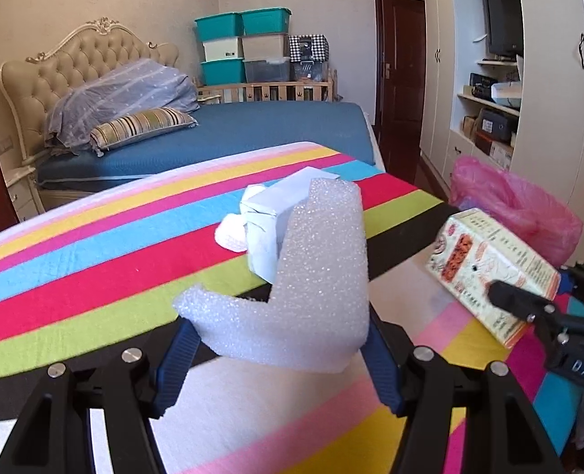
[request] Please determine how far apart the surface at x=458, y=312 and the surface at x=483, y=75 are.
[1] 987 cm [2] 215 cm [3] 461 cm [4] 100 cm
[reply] [2]
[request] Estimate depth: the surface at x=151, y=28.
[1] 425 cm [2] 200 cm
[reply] [2]
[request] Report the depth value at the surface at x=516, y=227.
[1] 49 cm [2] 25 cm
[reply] [2]
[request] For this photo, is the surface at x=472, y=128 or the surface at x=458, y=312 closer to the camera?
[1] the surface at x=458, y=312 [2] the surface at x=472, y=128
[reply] [1]
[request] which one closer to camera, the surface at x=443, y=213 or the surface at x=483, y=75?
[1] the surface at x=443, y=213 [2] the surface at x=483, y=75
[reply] [1]
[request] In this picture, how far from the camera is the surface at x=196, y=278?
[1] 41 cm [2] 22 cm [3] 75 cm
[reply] [2]
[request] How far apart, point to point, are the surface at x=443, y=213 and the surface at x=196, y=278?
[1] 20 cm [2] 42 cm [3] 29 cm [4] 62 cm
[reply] [3]
